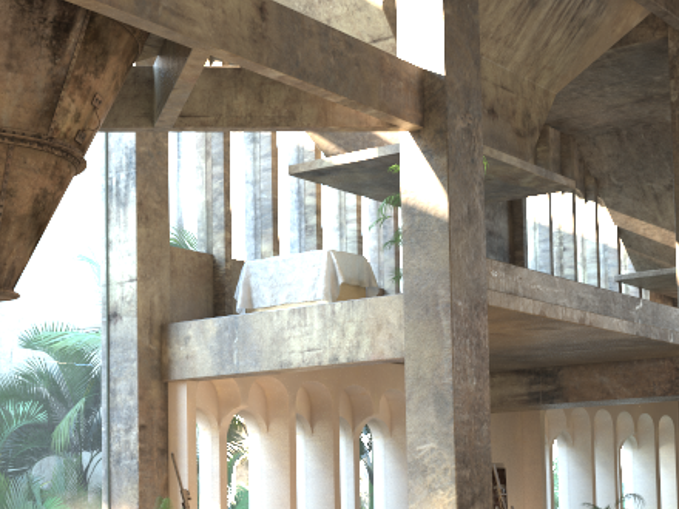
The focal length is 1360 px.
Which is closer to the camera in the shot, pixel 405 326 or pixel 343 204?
pixel 405 326

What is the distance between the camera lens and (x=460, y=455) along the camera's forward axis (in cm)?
1388

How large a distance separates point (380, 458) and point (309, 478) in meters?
42.6

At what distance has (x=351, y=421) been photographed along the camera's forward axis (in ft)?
66.0

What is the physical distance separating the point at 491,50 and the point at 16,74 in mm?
8821

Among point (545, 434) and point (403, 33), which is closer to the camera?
point (403, 33)

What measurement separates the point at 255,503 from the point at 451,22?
142 feet

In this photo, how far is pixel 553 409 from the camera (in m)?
24.7

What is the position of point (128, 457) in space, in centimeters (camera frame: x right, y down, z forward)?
(-257, 249, 1670)

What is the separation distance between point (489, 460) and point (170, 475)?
180 inches

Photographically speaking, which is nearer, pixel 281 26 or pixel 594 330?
pixel 281 26

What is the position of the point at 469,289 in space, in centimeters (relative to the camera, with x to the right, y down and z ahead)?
(139, 37, 1442)

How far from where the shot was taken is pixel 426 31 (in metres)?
14.8

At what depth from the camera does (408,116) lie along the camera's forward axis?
47.2ft

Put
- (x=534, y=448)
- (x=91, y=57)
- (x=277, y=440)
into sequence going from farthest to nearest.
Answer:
1. (x=534, y=448)
2. (x=277, y=440)
3. (x=91, y=57)

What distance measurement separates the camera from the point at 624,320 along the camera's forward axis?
17389 millimetres

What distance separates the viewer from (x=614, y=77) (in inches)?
909

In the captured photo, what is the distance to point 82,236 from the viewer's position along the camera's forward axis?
207ft

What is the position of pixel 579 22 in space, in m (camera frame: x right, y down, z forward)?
(3.50, -3.35, 19.95)

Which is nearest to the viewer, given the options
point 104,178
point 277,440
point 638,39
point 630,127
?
point 277,440

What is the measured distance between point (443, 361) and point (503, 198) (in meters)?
6.37

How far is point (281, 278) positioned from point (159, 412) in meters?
2.26

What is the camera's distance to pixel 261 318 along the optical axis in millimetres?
16190
